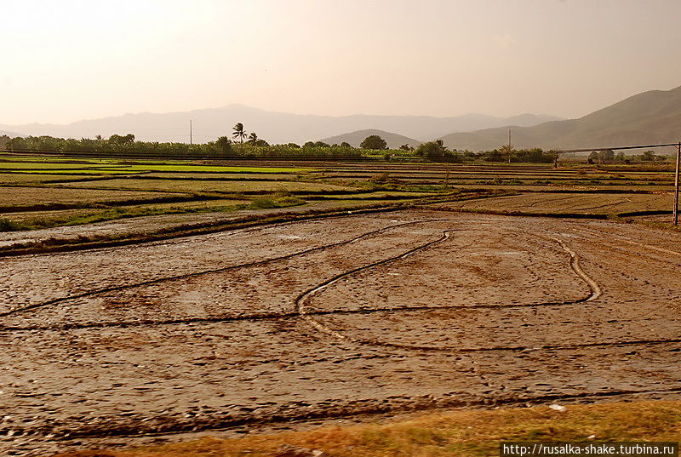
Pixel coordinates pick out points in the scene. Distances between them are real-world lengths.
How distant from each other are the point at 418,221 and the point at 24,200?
46.3ft

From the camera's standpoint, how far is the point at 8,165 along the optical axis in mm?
45438

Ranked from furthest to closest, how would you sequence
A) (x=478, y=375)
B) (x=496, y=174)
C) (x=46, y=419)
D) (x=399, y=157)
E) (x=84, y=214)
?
(x=399, y=157) → (x=496, y=174) → (x=84, y=214) → (x=478, y=375) → (x=46, y=419)

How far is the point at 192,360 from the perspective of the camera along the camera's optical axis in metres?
7.02

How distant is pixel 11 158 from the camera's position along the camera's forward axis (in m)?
55.7

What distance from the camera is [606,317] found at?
29.3 feet

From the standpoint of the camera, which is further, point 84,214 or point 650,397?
point 84,214

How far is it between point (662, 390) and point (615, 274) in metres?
6.25

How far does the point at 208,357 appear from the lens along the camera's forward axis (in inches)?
280

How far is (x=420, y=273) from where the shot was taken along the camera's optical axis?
1195 centimetres

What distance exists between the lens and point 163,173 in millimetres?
43094

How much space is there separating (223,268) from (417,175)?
3545cm

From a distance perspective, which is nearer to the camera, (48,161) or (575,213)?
(575,213)

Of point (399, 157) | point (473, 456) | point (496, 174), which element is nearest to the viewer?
point (473, 456)

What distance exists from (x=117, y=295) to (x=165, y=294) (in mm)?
703

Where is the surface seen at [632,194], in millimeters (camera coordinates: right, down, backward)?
(14782, -1726, -33062)

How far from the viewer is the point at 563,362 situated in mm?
6992

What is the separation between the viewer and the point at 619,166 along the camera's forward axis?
79312 mm

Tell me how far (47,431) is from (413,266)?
8351 millimetres

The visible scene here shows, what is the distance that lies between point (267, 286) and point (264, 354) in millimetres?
3596

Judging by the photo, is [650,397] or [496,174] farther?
[496,174]

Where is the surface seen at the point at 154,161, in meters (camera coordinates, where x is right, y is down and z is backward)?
(-18.05, -6.53, -63.28)

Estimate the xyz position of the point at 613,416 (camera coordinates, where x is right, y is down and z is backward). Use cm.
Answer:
(220, 152, -527)
